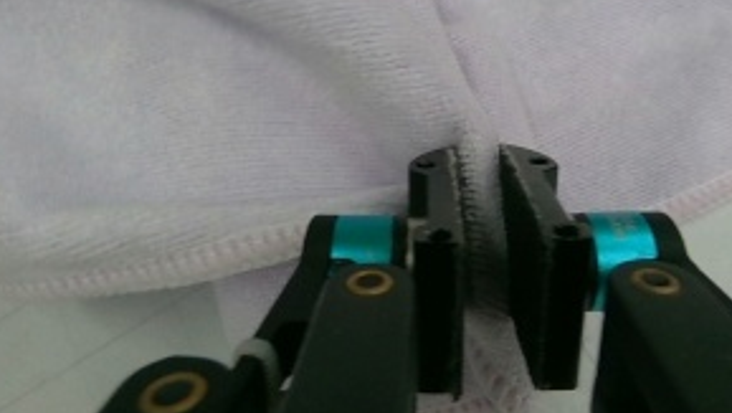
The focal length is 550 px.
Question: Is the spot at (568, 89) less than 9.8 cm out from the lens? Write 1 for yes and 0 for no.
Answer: 0

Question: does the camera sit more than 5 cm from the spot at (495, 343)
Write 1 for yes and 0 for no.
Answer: 1

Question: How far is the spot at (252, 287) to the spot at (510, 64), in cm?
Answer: ~8.0 cm

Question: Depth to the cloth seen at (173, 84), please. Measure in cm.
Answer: ~13.5 cm

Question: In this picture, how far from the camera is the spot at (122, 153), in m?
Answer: ~0.129 m

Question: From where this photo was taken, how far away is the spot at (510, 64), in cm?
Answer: ~13.2 cm

